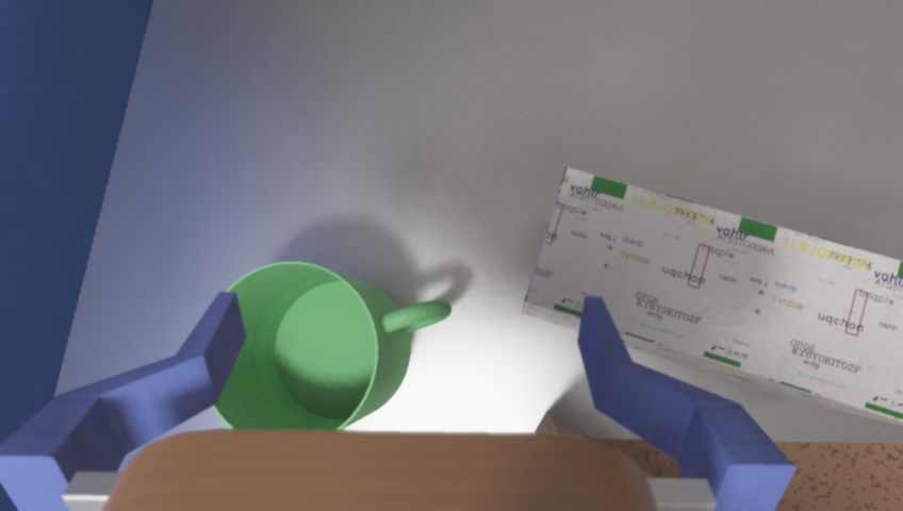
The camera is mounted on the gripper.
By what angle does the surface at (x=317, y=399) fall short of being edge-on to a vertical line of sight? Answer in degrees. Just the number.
90
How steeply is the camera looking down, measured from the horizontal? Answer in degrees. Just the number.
80
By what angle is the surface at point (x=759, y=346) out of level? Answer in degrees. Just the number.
0
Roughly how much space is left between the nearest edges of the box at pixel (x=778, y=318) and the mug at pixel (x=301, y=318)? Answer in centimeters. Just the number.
3.9
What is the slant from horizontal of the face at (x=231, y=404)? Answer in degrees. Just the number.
90
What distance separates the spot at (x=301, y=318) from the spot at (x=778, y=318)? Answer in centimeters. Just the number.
27.5
